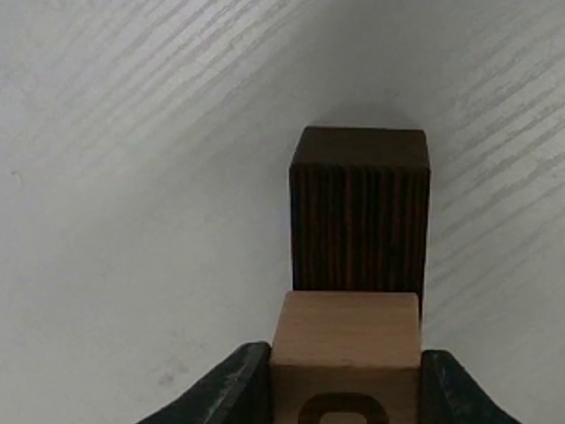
**Question:** What width must the gripper clear to close on the dark block at <358, 178> (meters)? Tell me briefly.
**Answer:** It measures about 0.029 m.

**Question:** From the camera, how far is the dark block at <358, 178> (meters)? Tell me briefly.
**Answer:** I'd say 0.151 m.

